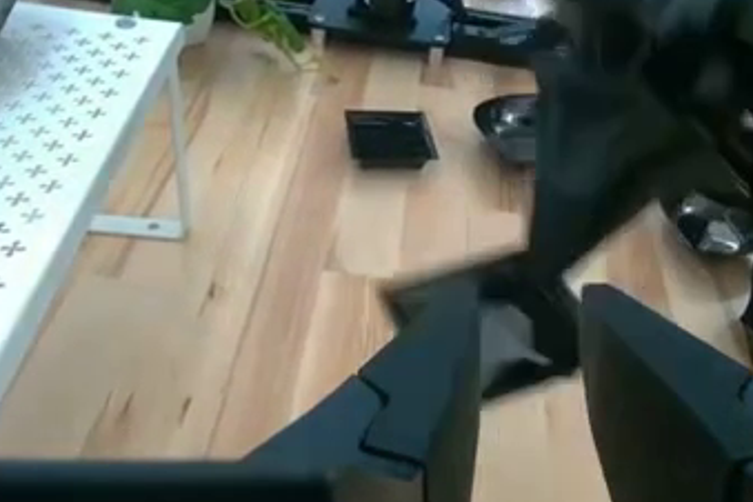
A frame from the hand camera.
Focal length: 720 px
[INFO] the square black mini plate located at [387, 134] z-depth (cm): 53
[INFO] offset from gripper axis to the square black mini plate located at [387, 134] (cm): 7 left, 8 down
